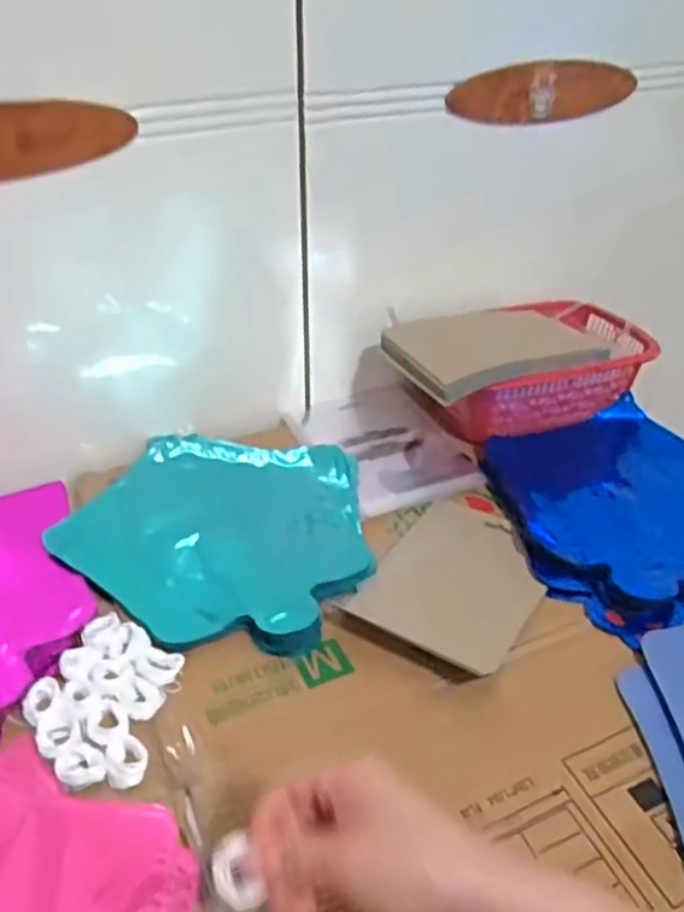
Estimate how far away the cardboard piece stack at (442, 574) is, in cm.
56.0
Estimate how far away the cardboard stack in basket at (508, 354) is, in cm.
70.8
